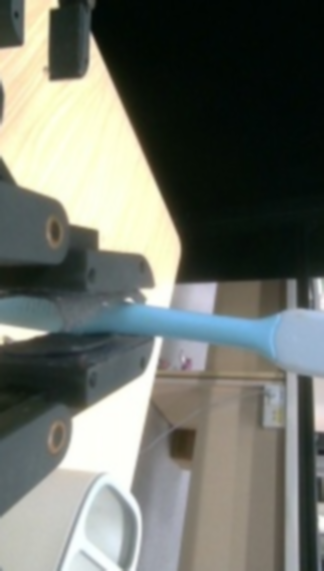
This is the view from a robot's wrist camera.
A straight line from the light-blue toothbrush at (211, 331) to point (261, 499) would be 5.1 ft long.
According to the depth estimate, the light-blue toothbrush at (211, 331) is 0.3 ft from the camera.
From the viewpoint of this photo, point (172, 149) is 4.7 ft away.
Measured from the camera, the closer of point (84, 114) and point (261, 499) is point (84, 114).
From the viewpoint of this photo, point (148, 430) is 6.4 ft away.
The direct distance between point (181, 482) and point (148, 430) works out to 2.0 ft.
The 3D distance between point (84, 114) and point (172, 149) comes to 3.4 ft.
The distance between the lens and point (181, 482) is 7.7 ft.
